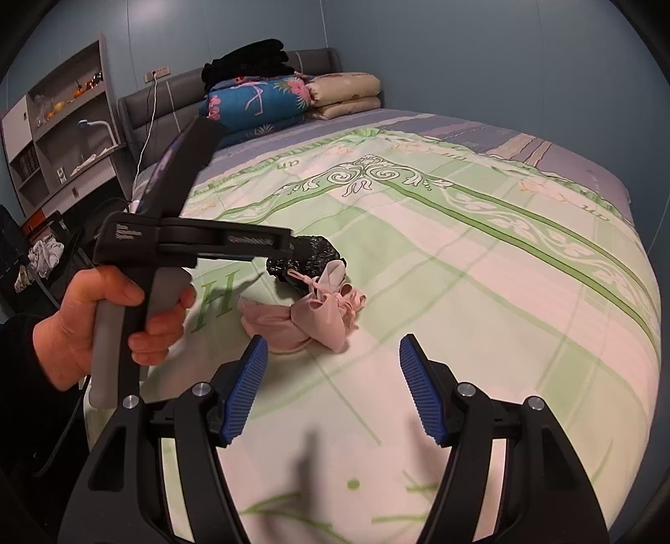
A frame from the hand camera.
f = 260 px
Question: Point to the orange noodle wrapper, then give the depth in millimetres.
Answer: no orange noodle wrapper visible

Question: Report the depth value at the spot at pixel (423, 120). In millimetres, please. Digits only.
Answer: 1188

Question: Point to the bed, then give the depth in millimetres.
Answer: (523, 293), 208 millimeters

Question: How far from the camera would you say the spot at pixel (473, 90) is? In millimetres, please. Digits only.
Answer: 1079

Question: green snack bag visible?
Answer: no

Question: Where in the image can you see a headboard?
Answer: (168, 96)

